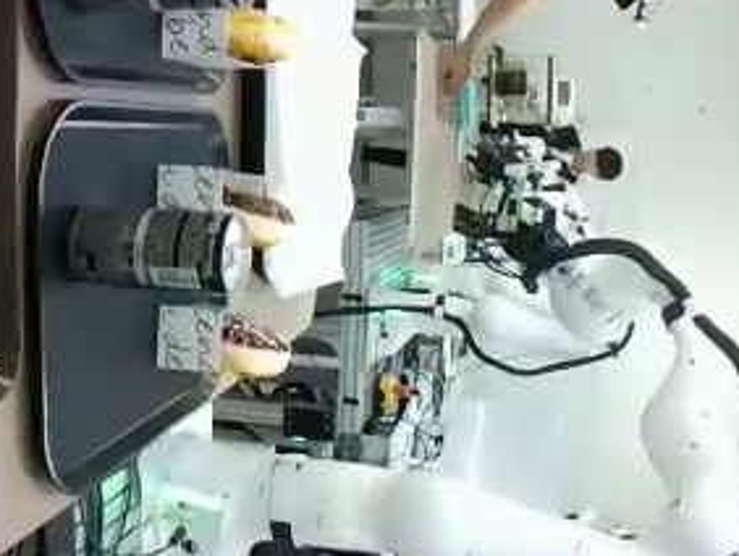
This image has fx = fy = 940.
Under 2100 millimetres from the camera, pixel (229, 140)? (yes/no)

Yes

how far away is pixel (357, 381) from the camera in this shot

2739 millimetres

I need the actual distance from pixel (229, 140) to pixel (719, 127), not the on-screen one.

3798 millimetres

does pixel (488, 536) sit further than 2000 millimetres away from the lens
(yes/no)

No

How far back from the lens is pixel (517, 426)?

3310 millimetres

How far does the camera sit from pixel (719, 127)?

4201 millimetres

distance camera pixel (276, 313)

1068 millimetres

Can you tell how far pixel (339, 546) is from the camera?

1095 millimetres

